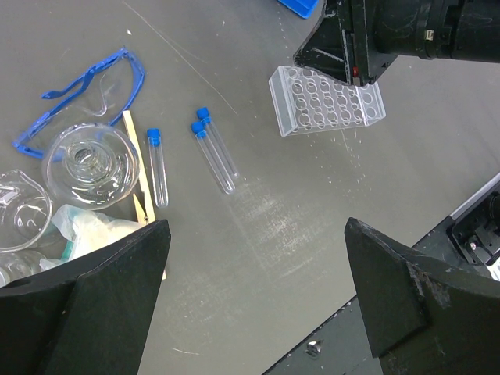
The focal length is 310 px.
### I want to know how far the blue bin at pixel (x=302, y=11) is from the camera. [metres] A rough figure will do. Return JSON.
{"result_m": 0.40}

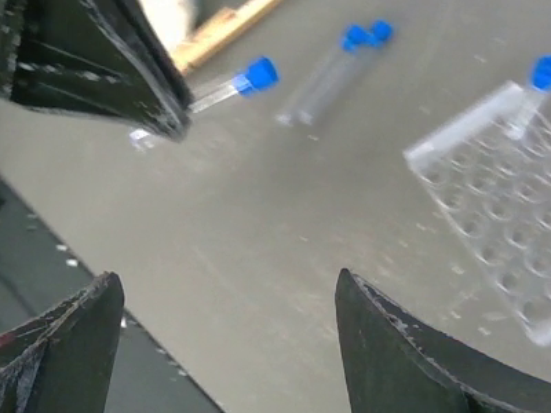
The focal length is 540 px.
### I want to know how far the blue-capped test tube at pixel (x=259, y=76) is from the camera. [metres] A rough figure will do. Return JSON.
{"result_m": 0.23}

